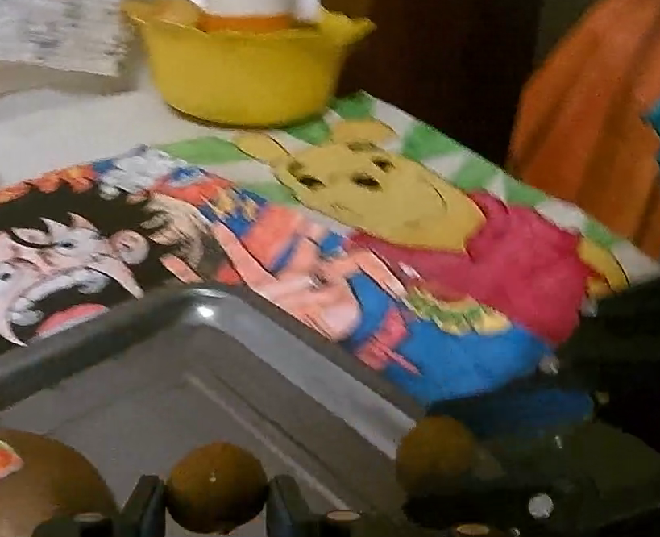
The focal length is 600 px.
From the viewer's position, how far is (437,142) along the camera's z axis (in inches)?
21.69

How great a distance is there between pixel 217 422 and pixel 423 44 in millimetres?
564

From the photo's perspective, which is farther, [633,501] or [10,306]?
[10,306]

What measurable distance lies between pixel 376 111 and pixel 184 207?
27.4 centimetres

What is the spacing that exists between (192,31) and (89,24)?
12.7 centimetres

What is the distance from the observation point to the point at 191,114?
1.681 feet

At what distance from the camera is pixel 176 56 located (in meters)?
0.47

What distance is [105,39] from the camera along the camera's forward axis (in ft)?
1.67

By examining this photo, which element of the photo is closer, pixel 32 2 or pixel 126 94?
pixel 32 2

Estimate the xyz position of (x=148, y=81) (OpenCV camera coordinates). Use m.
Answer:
(-0.182, -0.201, 0.588)

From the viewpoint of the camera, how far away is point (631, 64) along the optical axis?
59.8 cm

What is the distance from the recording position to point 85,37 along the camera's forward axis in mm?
491

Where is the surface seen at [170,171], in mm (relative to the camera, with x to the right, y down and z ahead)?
(-114, -73, 422)

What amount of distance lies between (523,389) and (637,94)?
570mm

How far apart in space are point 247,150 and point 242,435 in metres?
0.31

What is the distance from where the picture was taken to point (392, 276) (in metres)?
0.31

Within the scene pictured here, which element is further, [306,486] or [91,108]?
[91,108]

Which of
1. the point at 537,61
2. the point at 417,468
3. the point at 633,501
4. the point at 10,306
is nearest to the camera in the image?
the point at 633,501

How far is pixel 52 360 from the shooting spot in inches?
9.53

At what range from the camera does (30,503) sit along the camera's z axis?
14.0cm

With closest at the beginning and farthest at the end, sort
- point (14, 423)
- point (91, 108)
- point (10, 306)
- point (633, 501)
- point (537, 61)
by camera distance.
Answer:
point (633, 501), point (14, 423), point (10, 306), point (91, 108), point (537, 61)

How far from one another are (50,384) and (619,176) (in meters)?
0.66

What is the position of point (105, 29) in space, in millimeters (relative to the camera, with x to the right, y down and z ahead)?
(-199, -232, 504)
